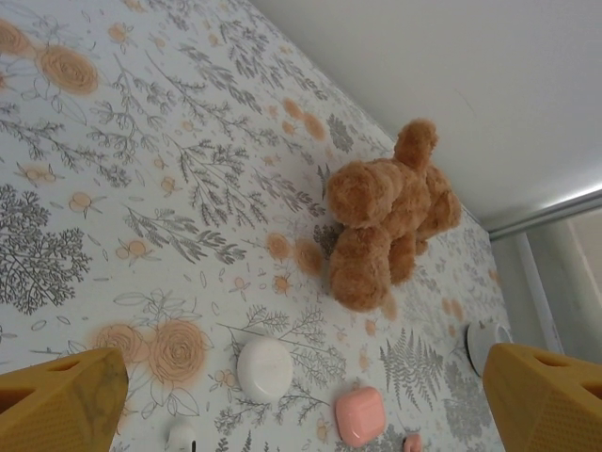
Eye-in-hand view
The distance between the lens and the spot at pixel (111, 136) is 11.0 inches.
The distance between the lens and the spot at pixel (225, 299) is 11.8 inches.
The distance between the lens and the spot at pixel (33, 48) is 10.2 inches.
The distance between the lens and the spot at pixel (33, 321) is 8.1 inches.
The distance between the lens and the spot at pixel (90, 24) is 11.8 inches.
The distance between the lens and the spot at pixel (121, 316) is 9.4 inches.
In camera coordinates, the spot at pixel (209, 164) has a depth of 13.4 inches.
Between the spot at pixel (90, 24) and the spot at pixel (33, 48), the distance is 2.3 inches.
